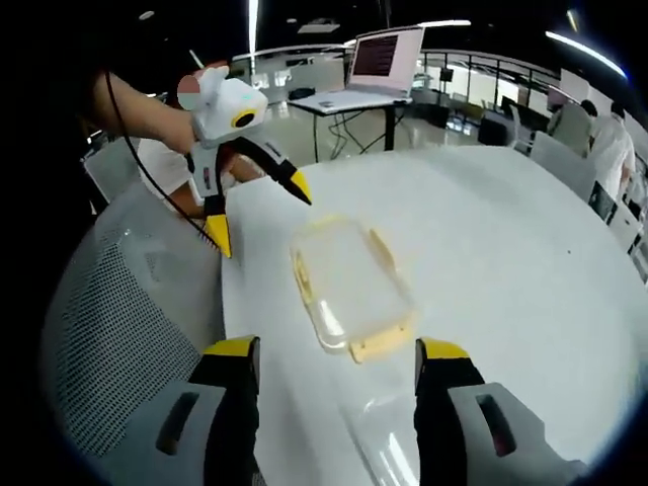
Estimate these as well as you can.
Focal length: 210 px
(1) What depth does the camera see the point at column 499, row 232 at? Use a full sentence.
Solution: From where the picture was taken, the point at column 499, row 232 is about 28.6 centimeters away.
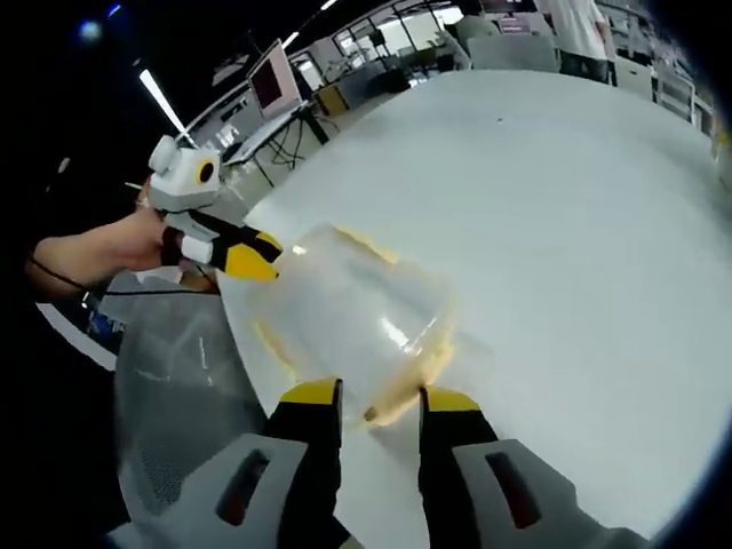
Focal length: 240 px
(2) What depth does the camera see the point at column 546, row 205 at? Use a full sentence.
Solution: From where the picture was taken, the point at column 546, row 205 is about 21.3 centimeters away.
